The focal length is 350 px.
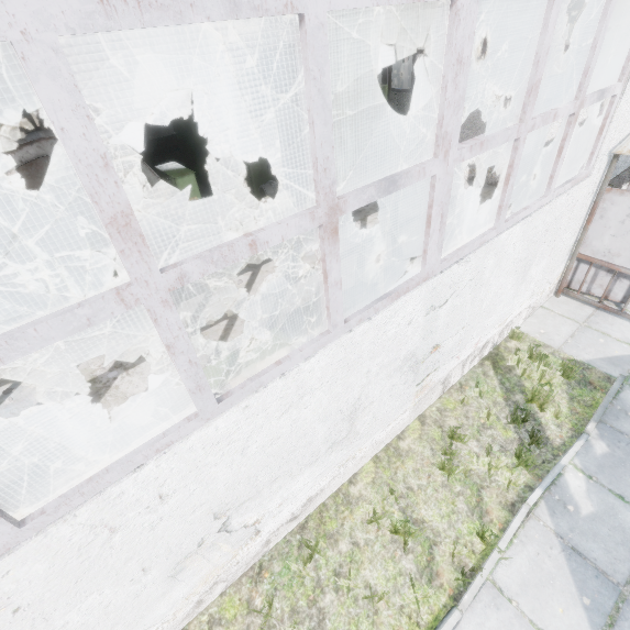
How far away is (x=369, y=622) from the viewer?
384 cm

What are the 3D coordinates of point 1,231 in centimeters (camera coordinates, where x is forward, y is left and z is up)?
(645, 574, 154)

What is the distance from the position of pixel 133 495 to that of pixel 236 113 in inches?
424

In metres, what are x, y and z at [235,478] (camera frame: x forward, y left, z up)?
(3.26, 0.72, -1.48)

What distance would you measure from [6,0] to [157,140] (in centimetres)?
1859

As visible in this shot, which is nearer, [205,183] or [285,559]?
[285,559]

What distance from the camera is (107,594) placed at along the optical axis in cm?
289

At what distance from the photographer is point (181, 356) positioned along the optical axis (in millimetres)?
2291

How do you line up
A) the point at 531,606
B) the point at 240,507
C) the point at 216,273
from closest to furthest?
the point at 240,507
the point at 531,606
the point at 216,273

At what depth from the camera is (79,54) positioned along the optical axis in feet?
46.7

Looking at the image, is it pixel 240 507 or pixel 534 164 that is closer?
pixel 240 507

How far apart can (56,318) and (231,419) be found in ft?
4.92

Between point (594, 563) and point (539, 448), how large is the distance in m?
1.35

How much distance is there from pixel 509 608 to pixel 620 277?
621 centimetres

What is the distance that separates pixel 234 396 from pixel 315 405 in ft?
3.30

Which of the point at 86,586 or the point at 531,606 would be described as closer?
the point at 86,586

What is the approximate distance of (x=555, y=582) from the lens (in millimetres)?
3940

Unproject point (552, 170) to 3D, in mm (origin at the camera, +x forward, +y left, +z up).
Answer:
(4705, -3239, 1972)

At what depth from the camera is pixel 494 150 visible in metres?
11.3

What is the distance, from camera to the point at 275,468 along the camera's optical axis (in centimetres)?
362

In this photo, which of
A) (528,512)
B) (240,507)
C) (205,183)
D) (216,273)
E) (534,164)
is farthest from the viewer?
(205,183)

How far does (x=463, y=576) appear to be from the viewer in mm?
3826

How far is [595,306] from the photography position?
7.14 meters
